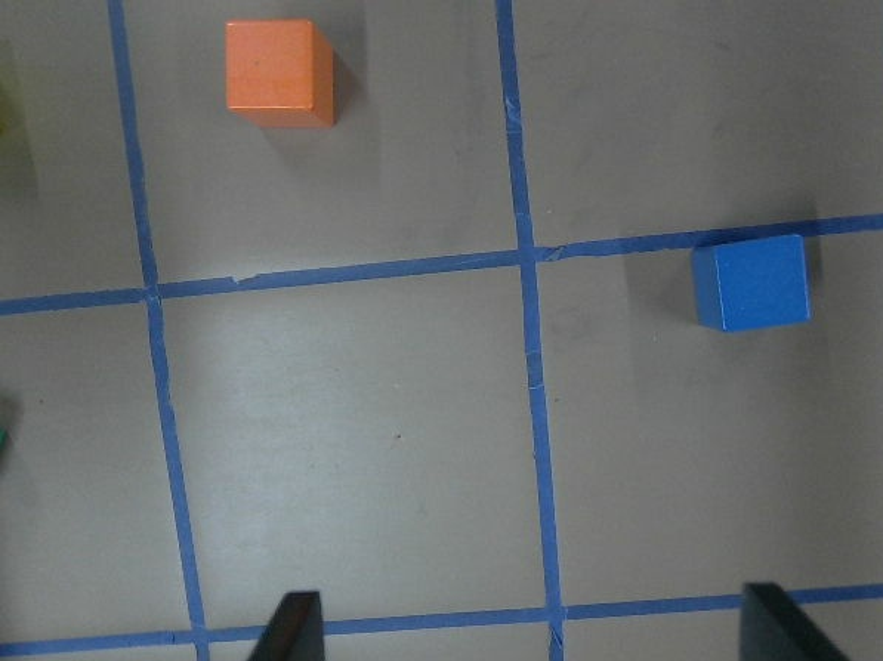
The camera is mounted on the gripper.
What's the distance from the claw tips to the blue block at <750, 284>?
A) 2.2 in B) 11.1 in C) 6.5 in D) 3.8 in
B
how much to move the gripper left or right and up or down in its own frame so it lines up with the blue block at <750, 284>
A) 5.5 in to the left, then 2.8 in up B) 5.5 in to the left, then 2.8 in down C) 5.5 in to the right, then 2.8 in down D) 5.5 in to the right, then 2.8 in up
D
